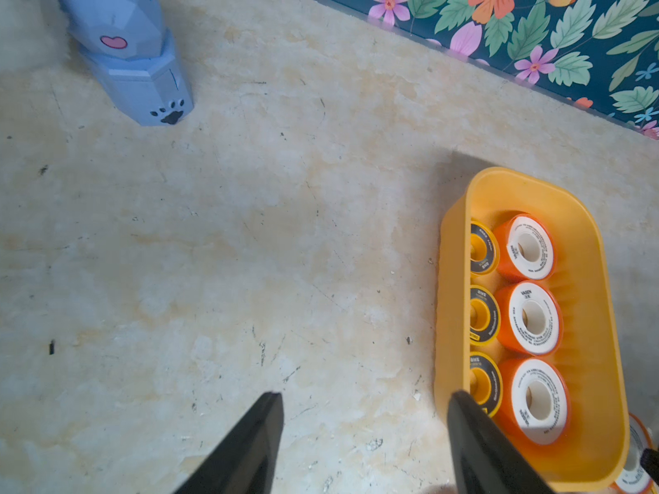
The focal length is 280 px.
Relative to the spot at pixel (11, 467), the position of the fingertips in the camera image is higher.
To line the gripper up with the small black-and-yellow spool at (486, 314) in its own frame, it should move 113 mm to the right and 89 mm down.
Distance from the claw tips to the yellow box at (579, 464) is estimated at 243 mm.
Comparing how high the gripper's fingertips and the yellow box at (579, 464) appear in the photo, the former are higher.
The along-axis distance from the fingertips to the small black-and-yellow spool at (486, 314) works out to 152 mm.
